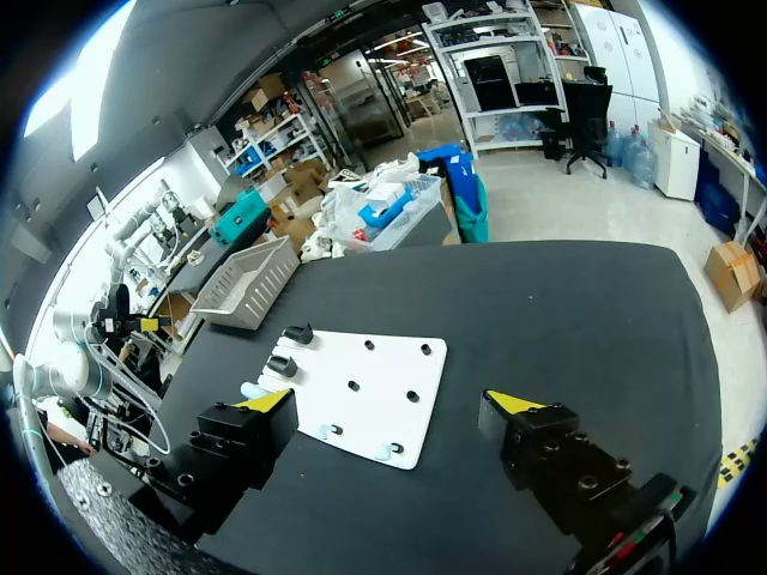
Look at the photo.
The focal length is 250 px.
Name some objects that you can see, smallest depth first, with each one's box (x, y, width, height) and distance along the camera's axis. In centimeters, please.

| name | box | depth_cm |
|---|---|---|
| white rectangular board | [258, 331, 189, 139] | 28.6 |
| gray plastic basket | [191, 237, 109, 92] | 67.6 |
| clear plastic bin | [332, 175, 109, 77] | 71.5 |
| cardboard box | [272, 218, 43, 36] | 197.2 |
| white metal shelf | [476, 139, 67, 12] | 232.6 |

